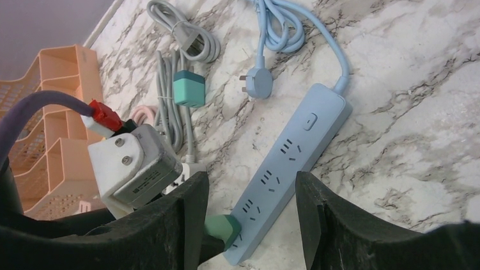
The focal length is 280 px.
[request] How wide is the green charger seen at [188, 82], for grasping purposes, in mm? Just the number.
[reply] 44
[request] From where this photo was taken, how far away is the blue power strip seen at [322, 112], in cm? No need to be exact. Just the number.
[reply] 28
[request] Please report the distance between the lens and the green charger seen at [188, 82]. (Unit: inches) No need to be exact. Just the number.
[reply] 15
